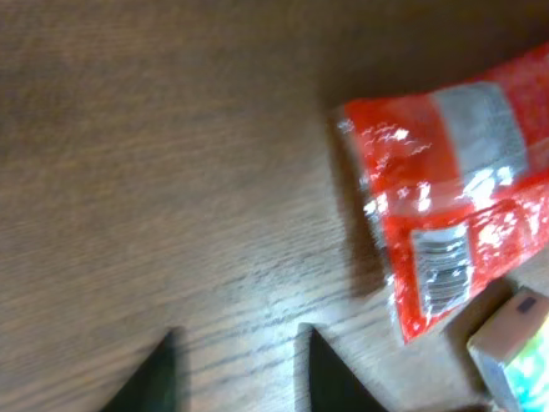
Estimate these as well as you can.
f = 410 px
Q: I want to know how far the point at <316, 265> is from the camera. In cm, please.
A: 18 cm or so.
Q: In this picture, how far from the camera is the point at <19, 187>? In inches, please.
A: The depth is 5 in.
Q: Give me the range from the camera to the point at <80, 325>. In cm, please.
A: 14 cm.
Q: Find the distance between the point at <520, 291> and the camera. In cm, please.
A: The depth is 25 cm.
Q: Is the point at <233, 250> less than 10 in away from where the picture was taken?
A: yes
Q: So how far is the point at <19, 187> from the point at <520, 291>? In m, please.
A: Looks like 0.27 m.
